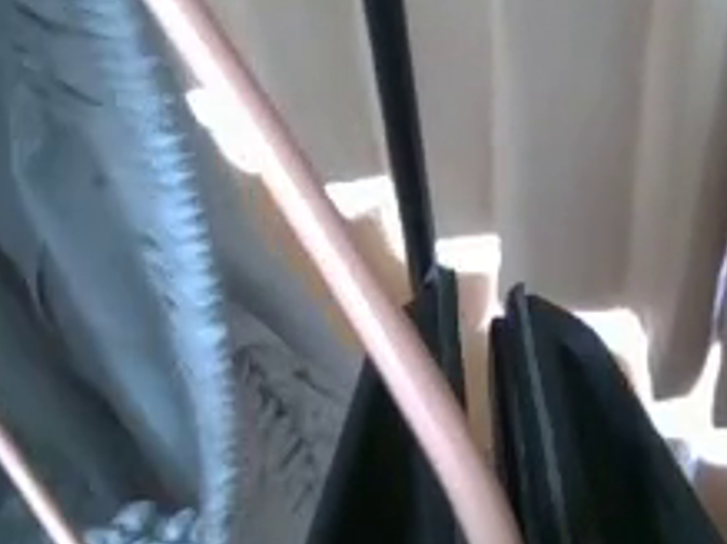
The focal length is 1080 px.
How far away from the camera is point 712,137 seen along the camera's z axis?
0.860m

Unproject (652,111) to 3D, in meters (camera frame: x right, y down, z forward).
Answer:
(0.233, -0.126, 0.876)

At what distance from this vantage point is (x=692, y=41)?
31.41 inches

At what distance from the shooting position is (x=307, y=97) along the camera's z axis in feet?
4.072

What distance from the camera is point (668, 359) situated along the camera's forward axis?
3.644 feet

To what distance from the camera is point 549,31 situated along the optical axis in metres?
0.952

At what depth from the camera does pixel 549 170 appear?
1090 millimetres

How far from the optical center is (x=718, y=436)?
117.9cm

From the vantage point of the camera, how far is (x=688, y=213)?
0.939 m

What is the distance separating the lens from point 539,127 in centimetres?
104.1

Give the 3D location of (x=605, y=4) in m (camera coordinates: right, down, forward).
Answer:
(0.194, -0.209, 0.874)
